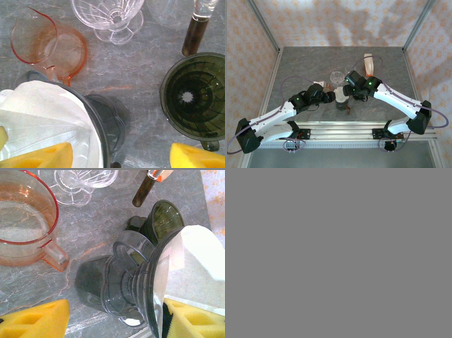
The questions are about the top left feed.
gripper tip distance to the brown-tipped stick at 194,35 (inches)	7.1
